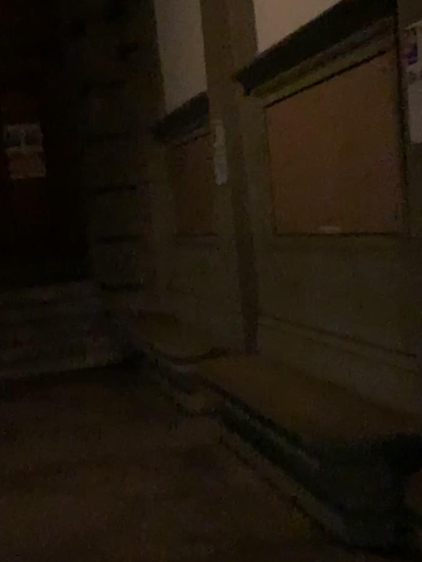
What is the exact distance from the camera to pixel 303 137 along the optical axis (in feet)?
16.2

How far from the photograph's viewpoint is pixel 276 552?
3.91 m

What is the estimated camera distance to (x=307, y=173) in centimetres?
494

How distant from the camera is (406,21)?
3473 millimetres

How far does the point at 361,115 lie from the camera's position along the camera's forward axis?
4.44 metres
